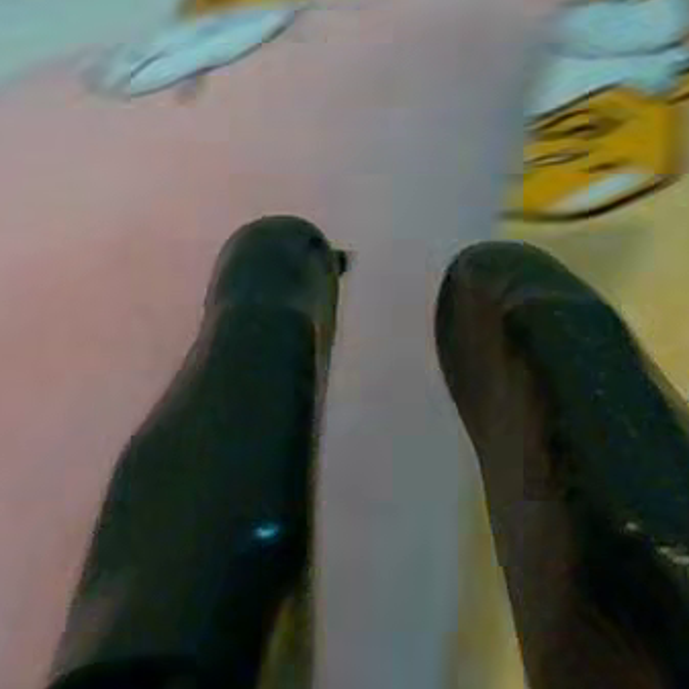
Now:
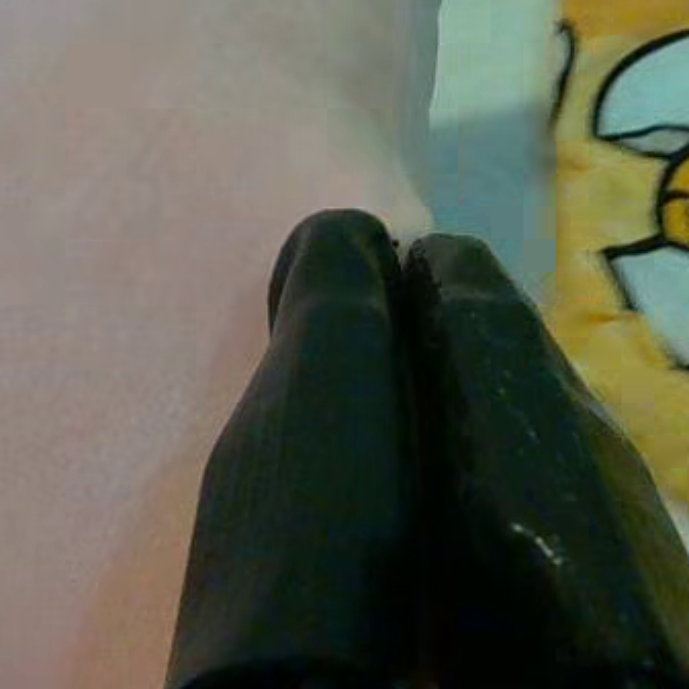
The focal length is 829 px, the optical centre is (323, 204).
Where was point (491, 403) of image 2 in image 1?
on the gripper
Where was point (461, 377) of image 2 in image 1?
on the gripper
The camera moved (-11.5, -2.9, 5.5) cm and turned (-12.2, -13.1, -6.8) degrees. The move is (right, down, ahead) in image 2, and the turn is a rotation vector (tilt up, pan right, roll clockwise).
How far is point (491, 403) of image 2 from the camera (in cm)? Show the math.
Match in image 1: it moves with the camera, so can't triangulate
Depth ≈ 6.1 cm
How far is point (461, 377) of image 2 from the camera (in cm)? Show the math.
Match in image 1: it moves with the camera, so can't triangulate
Depth ≈ 6.4 cm
